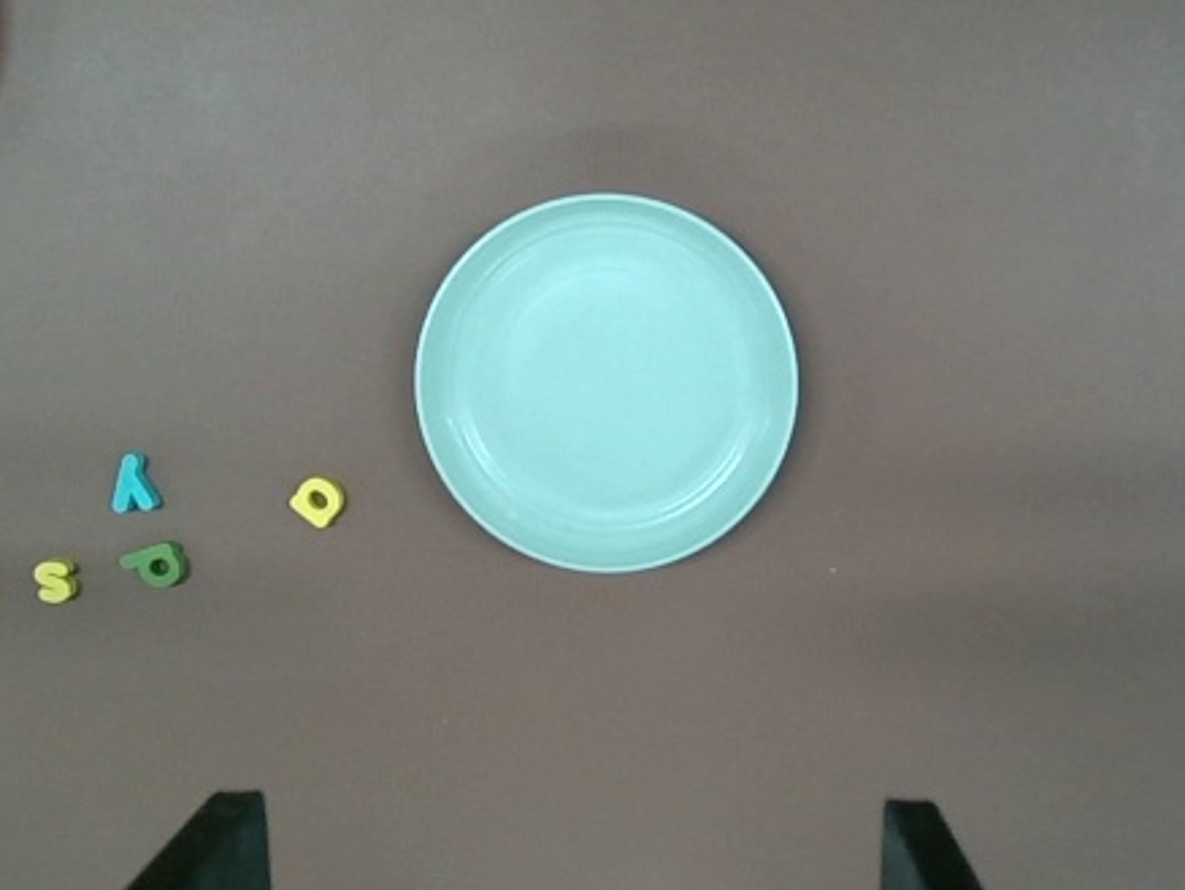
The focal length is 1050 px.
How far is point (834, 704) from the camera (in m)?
0.599
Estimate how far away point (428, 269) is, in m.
0.561
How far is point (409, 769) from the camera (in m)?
0.616
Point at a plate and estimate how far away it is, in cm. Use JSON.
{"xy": [607, 355], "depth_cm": 56.1}
